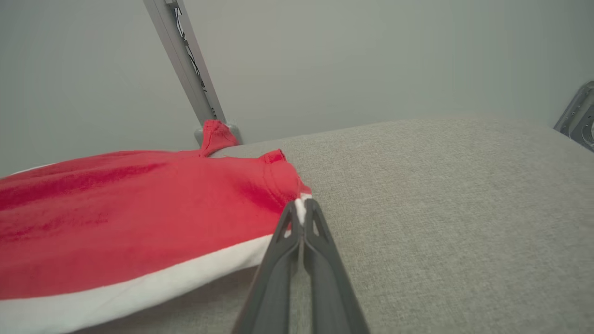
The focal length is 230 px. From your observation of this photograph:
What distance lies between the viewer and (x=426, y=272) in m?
0.139

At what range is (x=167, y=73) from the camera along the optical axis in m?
0.481

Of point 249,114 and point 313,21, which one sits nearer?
point 313,21

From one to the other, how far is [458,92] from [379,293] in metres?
0.624

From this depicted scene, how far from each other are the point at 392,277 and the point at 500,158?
0.557 feet

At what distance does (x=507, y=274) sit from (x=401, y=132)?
176mm

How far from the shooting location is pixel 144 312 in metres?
0.135

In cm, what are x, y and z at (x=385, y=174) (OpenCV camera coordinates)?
(8.1, -1.0, 20.9)

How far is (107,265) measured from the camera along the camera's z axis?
0.474 ft

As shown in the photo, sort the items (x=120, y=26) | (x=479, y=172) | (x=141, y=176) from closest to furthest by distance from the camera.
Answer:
1. (x=479, y=172)
2. (x=141, y=176)
3. (x=120, y=26)

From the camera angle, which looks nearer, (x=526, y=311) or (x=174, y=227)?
(x=526, y=311)

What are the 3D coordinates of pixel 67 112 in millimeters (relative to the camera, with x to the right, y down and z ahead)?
(-534, -168, 511)

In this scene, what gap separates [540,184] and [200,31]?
1.813 feet

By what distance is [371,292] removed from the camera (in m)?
0.133

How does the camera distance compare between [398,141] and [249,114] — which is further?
[249,114]

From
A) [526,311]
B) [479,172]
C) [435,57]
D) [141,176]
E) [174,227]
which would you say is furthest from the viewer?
[435,57]

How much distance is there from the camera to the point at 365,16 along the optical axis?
0.436 m

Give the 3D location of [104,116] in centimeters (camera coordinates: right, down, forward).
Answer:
(-45.5, -16.2, 52.7)

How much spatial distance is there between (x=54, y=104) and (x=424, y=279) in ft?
2.503

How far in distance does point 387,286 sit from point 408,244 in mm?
35

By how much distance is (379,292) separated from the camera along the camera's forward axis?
13.3cm

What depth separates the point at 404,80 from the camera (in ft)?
1.735

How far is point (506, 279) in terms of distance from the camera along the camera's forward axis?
131 millimetres
